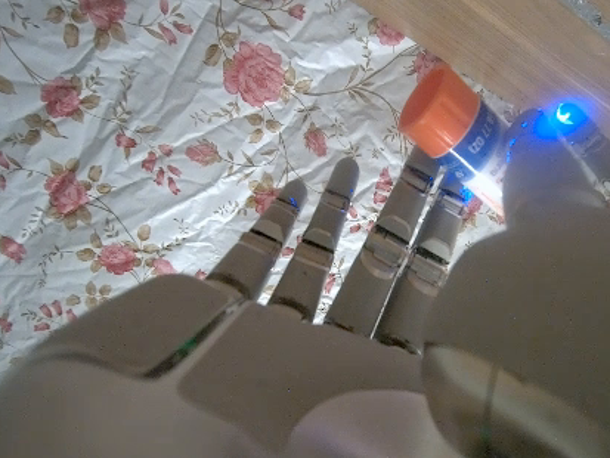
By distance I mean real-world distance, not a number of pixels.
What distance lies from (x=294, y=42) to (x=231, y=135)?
0.15 meters

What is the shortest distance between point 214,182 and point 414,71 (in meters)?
0.34

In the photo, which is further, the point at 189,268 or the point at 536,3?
the point at 189,268

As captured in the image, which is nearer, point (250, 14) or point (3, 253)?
point (250, 14)

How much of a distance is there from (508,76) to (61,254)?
0.69 m

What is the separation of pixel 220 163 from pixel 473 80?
41.2cm

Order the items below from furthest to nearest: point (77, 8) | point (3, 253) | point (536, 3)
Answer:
point (3, 253) → point (77, 8) → point (536, 3)

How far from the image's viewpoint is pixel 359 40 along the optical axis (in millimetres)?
492

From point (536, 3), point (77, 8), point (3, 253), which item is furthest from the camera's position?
point (3, 253)

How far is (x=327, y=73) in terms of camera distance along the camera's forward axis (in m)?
0.51

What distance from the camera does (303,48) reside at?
0.49 m

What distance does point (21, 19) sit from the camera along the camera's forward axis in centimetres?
48.7

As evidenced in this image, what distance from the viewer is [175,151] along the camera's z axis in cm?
52.2

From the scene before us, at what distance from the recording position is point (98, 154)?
0.52m

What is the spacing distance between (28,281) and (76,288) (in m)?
0.06

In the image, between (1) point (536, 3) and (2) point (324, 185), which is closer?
(1) point (536, 3)

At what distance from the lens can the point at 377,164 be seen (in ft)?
1.72

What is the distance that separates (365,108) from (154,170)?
32.0 cm

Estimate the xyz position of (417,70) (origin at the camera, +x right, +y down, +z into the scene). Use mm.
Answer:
(176, -228, 502)

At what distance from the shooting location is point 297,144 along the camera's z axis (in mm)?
527

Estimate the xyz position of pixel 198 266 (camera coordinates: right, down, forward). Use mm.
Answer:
(-163, 57, 569)

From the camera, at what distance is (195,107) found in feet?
1.67

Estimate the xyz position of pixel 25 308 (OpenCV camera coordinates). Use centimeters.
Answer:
(-40.4, 11.1, 57.5)
